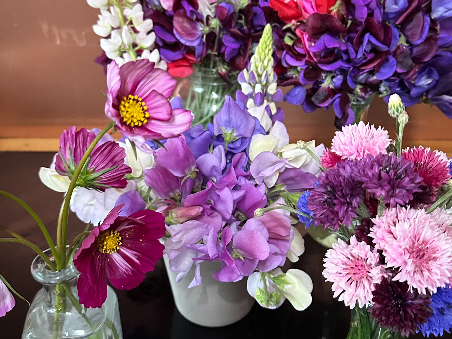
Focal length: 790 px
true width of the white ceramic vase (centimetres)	6
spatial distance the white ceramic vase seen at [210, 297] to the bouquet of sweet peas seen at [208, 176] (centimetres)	13
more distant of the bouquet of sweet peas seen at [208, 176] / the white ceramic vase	white ceramic vase
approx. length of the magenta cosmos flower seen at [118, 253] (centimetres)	6
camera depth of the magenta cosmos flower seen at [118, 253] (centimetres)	43
